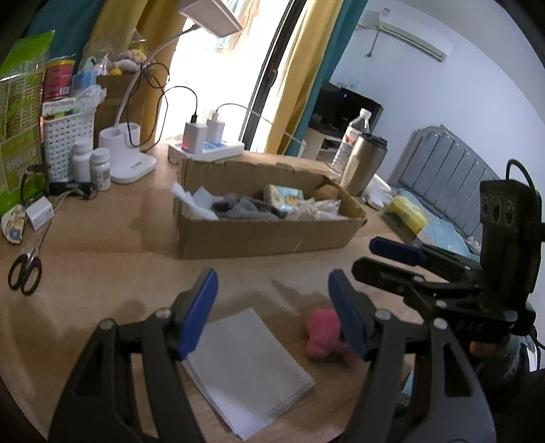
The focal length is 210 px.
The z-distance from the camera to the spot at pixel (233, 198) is twenty-five centimetres.
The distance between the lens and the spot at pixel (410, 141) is one hundred seventy-two centimetres.
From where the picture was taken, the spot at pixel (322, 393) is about fourteen centimetres away.
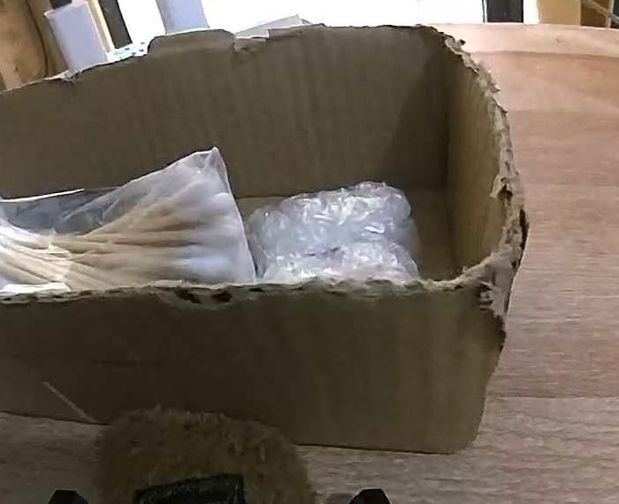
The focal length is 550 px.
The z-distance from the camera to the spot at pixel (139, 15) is eighty-seven centimetres.
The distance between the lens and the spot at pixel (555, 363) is fifteen centimetres.
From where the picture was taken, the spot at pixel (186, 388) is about twelve centimetres away.
